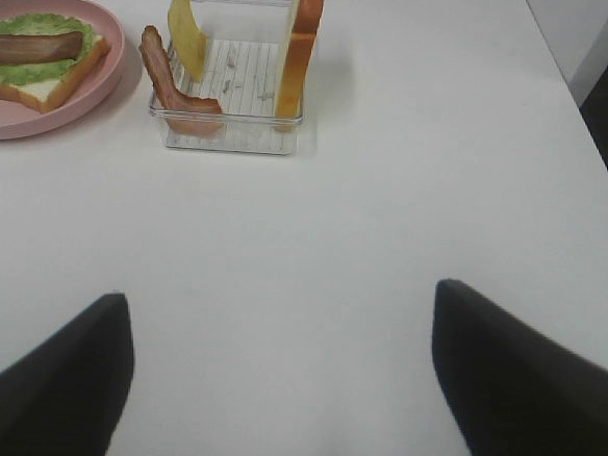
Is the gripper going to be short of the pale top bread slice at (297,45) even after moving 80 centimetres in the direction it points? No
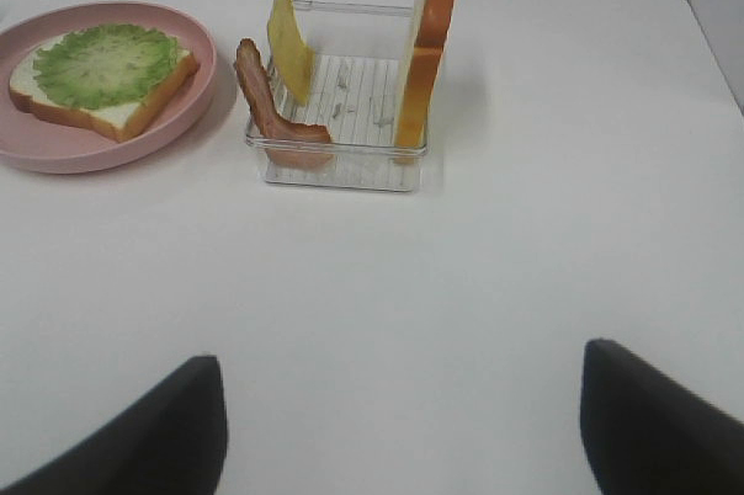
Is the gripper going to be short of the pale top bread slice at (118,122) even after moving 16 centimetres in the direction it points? Yes
